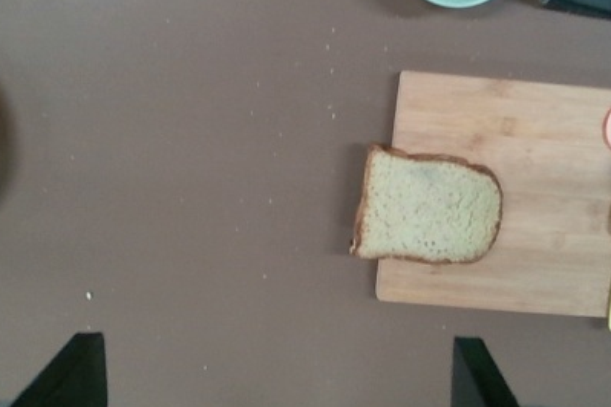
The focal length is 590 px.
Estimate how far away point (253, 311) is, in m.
0.633
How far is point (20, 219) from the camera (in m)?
0.614
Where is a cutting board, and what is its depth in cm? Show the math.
Pixel: (536, 132)
Edges: (544, 312), (563, 86)
Apparent span = sqrt((563 - 544)^2 + (312 - 86)^2) = 227 px
True span: about 23.7 cm
Distance = focal length * true span / apparent span = 590 * 23.7 / 227 = 61.6 cm
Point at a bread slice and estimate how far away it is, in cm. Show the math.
Pixel: (431, 208)
Edges: (361, 199), (499, 221)
Apparent span = sqrt((499 - 361)^2 + (221 - 199)^2) = 140 px
True span: about 13.7 cm
Distance = focal length * true span / apparent span = 590 * 13.7 / 140 = 57.7 cm
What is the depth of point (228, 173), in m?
0.606
